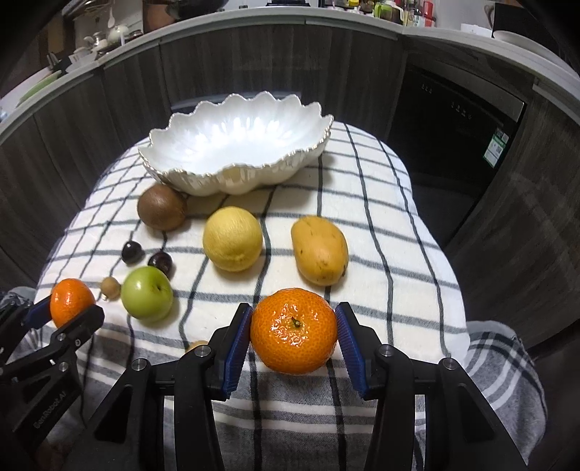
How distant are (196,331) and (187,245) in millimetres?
100

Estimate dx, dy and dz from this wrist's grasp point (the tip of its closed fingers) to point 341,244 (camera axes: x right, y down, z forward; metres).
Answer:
(0.041, -0.041, 0.063)

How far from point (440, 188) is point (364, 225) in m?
0.463

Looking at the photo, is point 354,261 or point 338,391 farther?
point 354,261

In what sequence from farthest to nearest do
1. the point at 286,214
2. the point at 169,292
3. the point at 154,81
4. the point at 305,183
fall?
the point at 154,81 → the point at 305,183 → the point at 286,214 → the point at 169,292

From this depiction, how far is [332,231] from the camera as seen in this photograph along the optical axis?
19.9 cm

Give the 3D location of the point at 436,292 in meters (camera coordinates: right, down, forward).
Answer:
(0.150, 0.046, 0.197)

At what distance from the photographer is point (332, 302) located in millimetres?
193

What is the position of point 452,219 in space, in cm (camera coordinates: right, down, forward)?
(42.2, -8.0, 48.0)

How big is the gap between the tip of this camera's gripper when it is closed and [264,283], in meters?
0.079

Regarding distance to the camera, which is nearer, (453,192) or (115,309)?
(115,309)

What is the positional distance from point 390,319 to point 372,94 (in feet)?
3.007

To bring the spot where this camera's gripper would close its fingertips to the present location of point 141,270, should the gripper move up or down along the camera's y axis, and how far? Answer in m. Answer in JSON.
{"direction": "up", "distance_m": 0.019}

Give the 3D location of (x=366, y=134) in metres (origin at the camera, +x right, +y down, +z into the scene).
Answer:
(0.151, -0.236, 0.400)

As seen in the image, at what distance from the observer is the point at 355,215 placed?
0.851 feet

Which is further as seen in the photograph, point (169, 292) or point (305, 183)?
point (305, 183)

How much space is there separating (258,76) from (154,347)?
934 millimetres

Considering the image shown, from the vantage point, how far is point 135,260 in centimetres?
20.2

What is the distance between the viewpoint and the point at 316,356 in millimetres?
94

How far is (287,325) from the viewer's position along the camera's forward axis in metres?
0.098

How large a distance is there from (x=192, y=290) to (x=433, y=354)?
234mm

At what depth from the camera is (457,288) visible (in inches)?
7.86

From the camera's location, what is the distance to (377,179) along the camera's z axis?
0.306 meters

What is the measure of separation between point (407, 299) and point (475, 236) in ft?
1.202

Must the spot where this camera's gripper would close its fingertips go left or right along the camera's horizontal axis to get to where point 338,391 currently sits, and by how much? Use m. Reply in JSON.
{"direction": "right", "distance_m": 0.034}

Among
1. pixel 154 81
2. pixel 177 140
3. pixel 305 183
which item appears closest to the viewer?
pixel 305 183

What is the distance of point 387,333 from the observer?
17.5 centimetres
